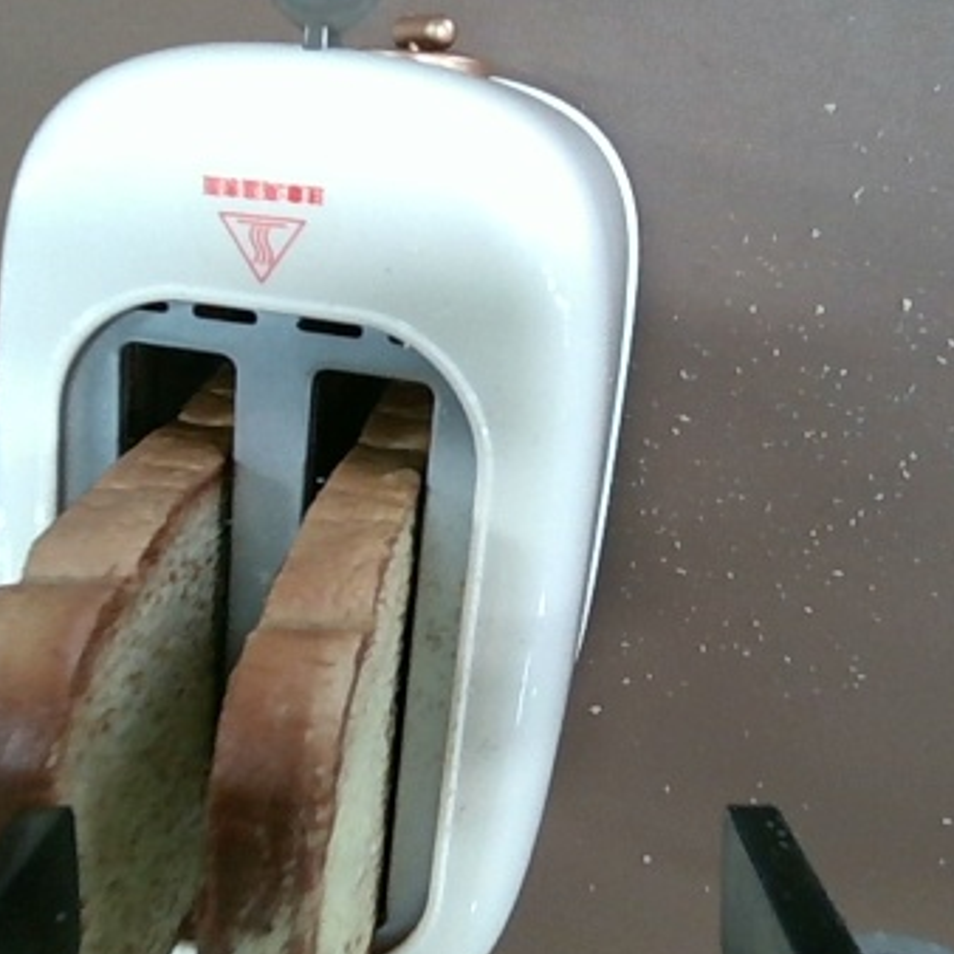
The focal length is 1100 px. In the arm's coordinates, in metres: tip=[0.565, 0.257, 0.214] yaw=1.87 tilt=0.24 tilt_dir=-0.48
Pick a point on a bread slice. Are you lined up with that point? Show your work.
Bread slice: pixel (303, 757)
Where the gripper would land: (473, 643)
Offset right in the image ≈ -0.014 m
Offset up in the image ≈ 0.013 m, ignoring height (the point only appears below the landing spot because of the viewpoint)
Image right, in the arm's axes = (cos(yaw), sin(yaw)) = (cos(1.87), sin(1.87)) = (-0.295, 0.956)
Image up, in the arm's axes = (-sin(yaw), cos(yaw)) = (-0.956, -0.295)
Move = offset right × image right + offset up × image up = -0.014 × (-0.295, 0.956) + 0.013 × (-0.956, -0.295) = (-0.008, -0.017) m
Target = tip + move = (0.565, 0.257) + (-0.008, -0.017) = (0.557, 0.240) m
Length of the move = √((-0.008)² + (-0.017)²) = 0.019 m
Lined up (within 0.02 m)? 0.019 < 0.02, so yes
